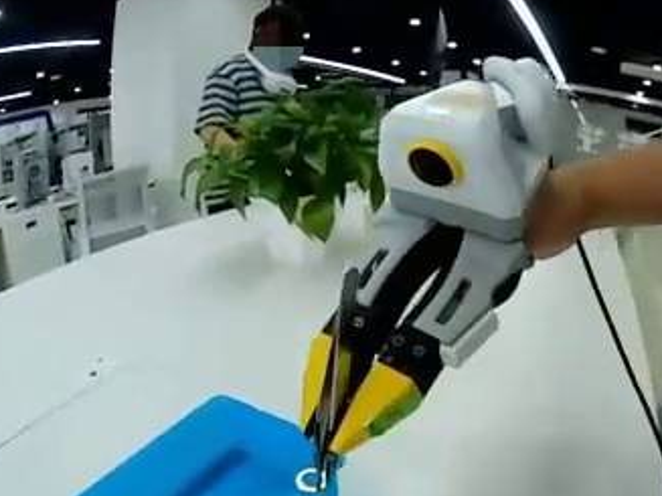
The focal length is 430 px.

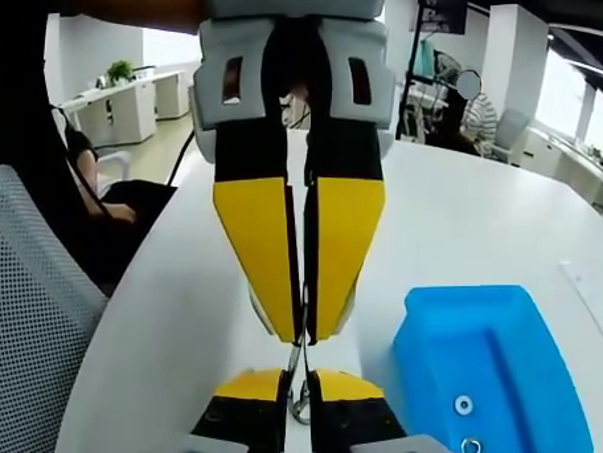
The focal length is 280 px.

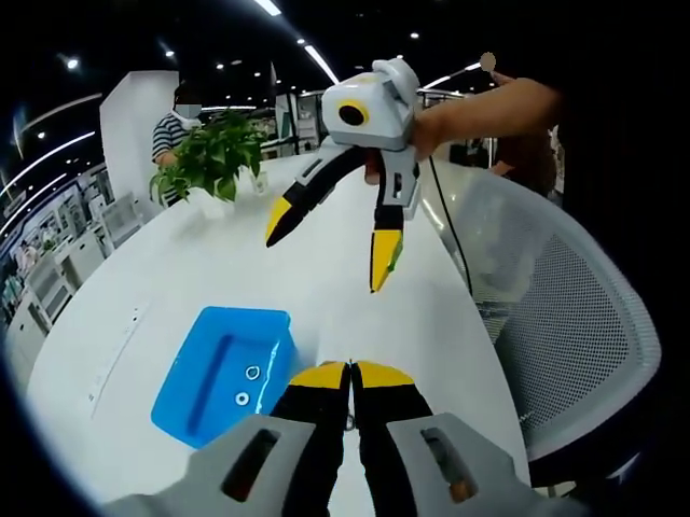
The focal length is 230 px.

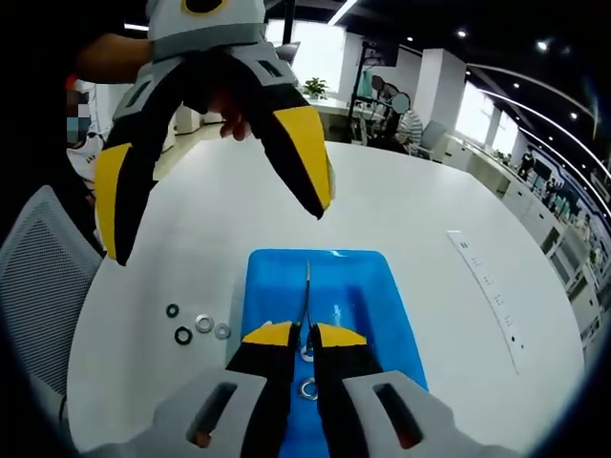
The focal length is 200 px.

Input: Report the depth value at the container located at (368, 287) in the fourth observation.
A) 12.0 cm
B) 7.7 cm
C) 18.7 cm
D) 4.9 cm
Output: C)
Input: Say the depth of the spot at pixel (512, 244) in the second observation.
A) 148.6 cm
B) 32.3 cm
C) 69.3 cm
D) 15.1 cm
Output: B)
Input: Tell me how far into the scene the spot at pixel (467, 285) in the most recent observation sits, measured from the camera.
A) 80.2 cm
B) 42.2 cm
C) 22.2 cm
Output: C)
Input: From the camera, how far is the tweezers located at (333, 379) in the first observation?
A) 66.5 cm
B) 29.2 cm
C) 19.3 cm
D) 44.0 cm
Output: C)
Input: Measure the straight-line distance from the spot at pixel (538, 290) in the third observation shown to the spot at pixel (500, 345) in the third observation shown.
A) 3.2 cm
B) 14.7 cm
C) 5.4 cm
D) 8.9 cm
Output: D)
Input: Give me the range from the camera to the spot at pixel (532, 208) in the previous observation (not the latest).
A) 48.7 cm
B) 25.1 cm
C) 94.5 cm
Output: B)
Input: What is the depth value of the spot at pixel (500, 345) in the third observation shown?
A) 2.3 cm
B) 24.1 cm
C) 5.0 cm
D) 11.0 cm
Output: B)
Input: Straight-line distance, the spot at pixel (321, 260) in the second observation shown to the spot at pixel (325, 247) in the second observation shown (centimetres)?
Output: 0.4 cm
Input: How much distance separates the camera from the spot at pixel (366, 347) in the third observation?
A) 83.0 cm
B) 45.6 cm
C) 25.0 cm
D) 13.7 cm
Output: C)
